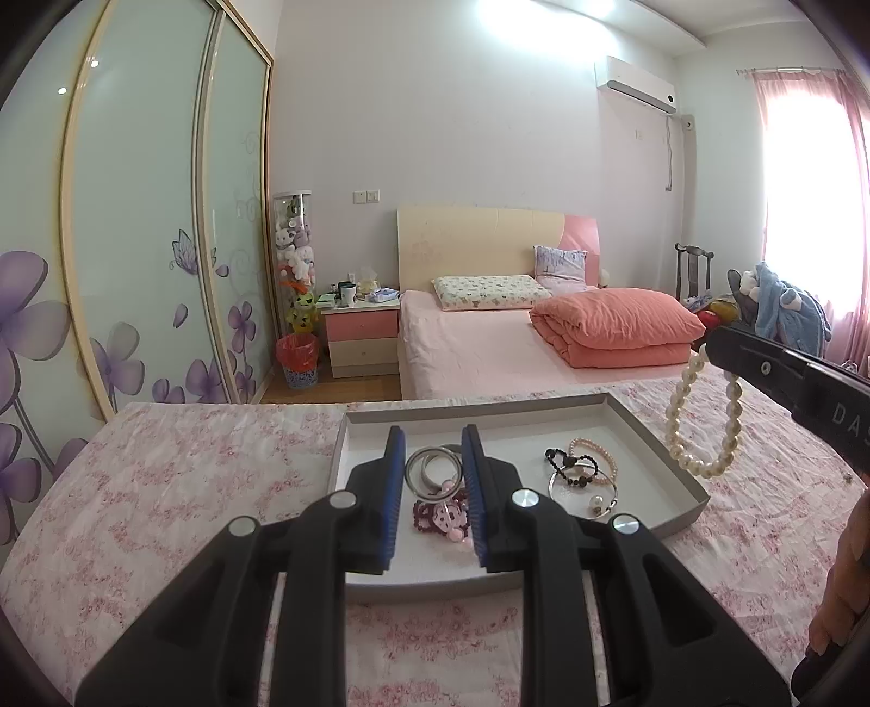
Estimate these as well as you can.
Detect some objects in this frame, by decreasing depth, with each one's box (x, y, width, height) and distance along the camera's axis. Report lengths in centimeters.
white patterned pillow: [534, 245, 55, 51], 208.6 cm
pink nightstand: [320, 300, 80, 78], 194.3 cm
red trash bin: [276, 333, 43, 56], 180.9 cm
white patterned pillow: [433, 275, 117, 36], 180.4 cm
pink folded quilt: [530, 288, 175, 80], 111.1 cm
white tray: [328, 394, 381, 207], 26.2 cm
silver bangle: [548, 470, 70, 49], 24.7 cm

